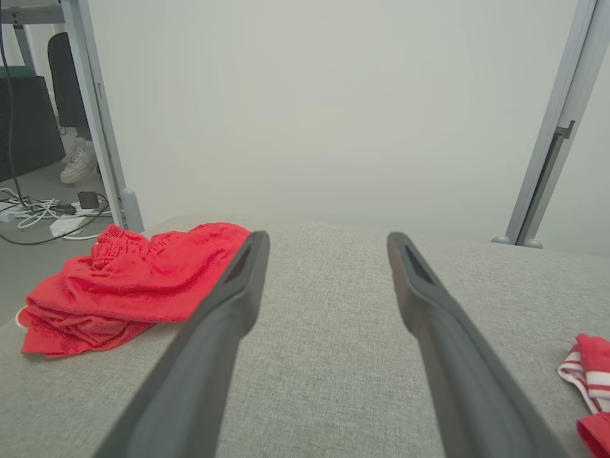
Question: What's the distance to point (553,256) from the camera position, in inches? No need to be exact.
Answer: 15 inches

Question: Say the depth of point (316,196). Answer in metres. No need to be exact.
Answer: 0.75 metres

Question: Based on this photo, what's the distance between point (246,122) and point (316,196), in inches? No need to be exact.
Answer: 9 inches

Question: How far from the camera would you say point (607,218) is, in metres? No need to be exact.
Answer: 0.58 metres

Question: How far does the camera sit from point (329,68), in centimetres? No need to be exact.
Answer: 61 centimetres

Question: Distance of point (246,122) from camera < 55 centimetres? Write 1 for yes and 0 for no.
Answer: 0

